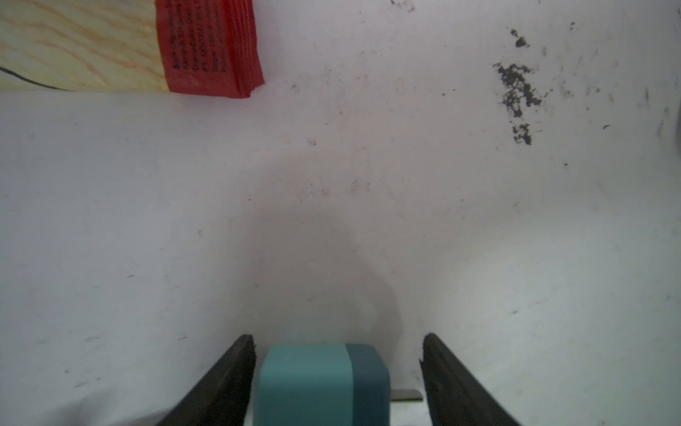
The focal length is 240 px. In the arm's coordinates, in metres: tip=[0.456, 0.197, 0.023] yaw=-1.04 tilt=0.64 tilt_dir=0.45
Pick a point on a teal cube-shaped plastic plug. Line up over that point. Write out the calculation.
Teal cube-shaped plastic plug: at (320, 383)
Where the gripper would land: (336, 345)
Offset right in the image ≈ -0.007 m
Offset up in the image ≈ -0.005 m
Image right, in the arm's axes = (cos(yaw), sin(yaw)) = (cos(-1.04), sin(-1.04)) = (0.506, -0.862)
Image up, in the arm's axes = (-sin(yaw), cos(yaw)) = (0.862, 0.506)
Move = offset right * image right + offset up * image up = -0.007 * (0.506, -0.862) + (-0.005) * (0.862, 0.506) = (-0.008, 0.004) m
Target = tip + move = (0.456, 0.197) + (-0.008, 0.004) = (0.448, 0.201) m
Length of the move = sqrt((-0.008)^2 + 0.004^2) = 0.009 m
Already lined up (within 0.02 m)? 0.009 < 0.02, so yes
